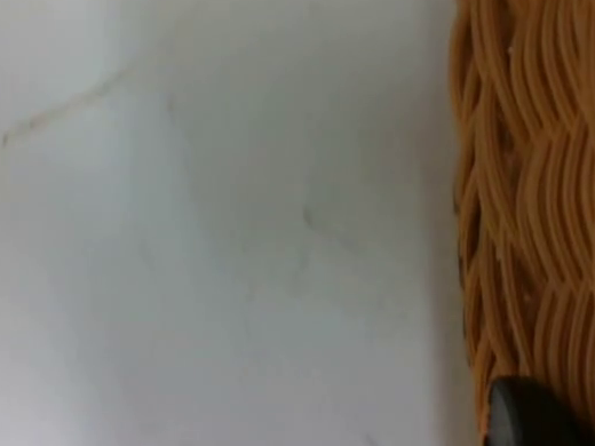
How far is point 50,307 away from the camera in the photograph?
0.611 ft

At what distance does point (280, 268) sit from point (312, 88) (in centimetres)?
5.1

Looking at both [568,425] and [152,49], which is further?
[152,49]

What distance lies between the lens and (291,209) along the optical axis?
19.8 cm

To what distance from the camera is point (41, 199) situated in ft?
0.61

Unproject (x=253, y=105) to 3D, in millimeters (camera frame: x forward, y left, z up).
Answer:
(196, 12, 33)

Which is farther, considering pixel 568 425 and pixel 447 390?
pixel 447 390

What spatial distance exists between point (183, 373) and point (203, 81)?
0.08 m

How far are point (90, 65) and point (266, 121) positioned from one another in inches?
1.93

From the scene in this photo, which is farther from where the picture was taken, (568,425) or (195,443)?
(195,443)

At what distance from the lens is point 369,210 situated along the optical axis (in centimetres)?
19.9

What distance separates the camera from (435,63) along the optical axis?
195 millimetres

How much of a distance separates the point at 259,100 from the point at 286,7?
0.086 ft

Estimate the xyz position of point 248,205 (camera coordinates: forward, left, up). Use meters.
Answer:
(0.198, 0.014, 0.005)

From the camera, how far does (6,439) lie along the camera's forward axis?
0.597ft

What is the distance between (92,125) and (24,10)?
33 mm

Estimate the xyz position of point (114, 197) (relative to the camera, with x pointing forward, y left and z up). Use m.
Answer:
(0.191, 0.050, 0.007)

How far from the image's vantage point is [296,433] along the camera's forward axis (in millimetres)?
201

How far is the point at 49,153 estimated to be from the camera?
7.33 inches

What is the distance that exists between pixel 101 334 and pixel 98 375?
1.1 centimetres

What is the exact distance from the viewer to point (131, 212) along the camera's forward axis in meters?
0.19
